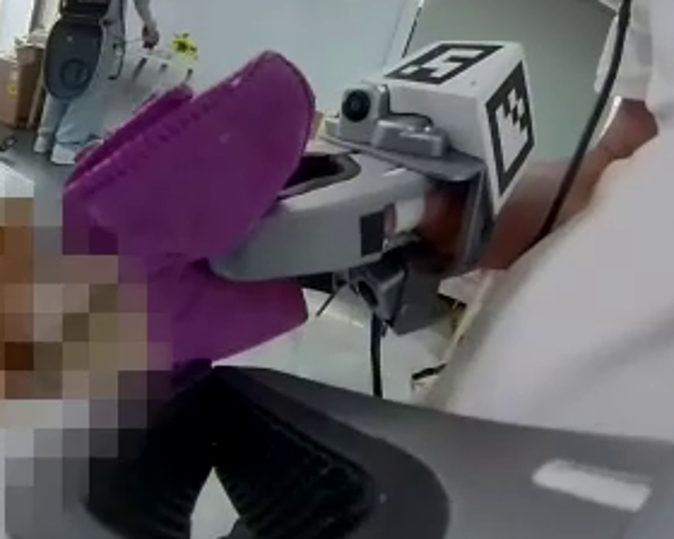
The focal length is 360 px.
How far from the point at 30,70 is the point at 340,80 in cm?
230.8

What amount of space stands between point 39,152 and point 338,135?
2402 mm

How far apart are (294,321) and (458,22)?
294.0cm

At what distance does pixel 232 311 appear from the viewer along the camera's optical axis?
15.5 cm

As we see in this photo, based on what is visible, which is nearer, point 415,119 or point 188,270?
point 188,270

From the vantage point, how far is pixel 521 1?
90.48 inches

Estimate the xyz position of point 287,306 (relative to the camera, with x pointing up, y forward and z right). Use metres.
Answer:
(-0.018, 0.173, -0.022)

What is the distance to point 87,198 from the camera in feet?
0.293

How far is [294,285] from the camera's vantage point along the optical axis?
0.558ft

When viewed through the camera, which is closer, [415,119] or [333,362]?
[415,119]

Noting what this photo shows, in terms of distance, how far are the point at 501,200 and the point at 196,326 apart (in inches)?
6.22

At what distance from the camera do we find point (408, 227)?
0.592 feet

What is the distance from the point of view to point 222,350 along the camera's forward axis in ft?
0.536

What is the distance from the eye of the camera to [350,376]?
1914mm

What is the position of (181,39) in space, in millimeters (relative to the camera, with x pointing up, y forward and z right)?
(1519, 1922, -949)

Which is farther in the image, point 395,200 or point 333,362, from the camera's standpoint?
point 333,362

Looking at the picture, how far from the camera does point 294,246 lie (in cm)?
14.7
